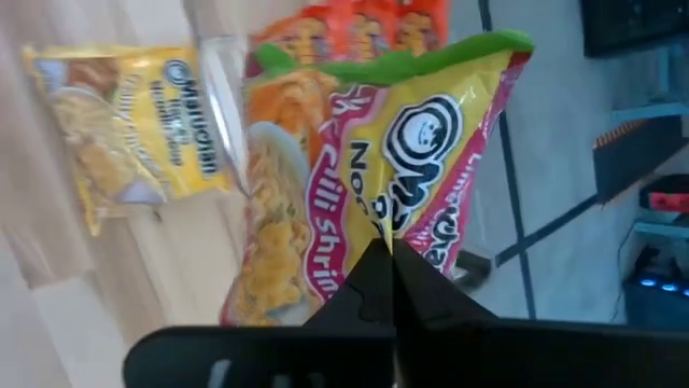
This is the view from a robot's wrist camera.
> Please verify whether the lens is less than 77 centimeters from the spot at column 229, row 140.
Yep.
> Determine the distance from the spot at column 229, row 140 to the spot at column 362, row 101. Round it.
0.26 meters.
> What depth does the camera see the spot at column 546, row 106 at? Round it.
1.97 meters.
